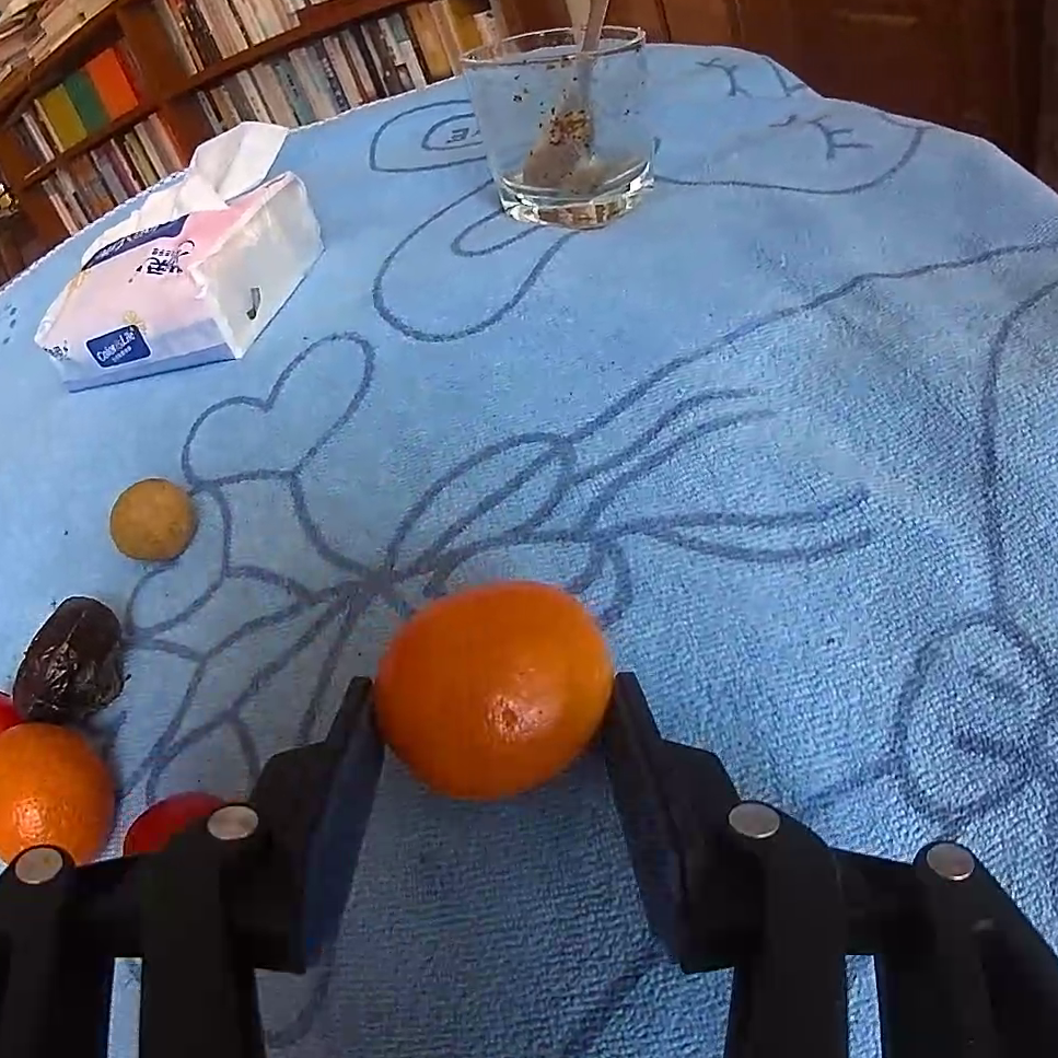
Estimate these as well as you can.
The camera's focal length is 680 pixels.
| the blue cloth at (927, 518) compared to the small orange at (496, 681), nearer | The small orange. |
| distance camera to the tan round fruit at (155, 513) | 0.182 m. |
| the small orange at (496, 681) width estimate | 0.040 m. |
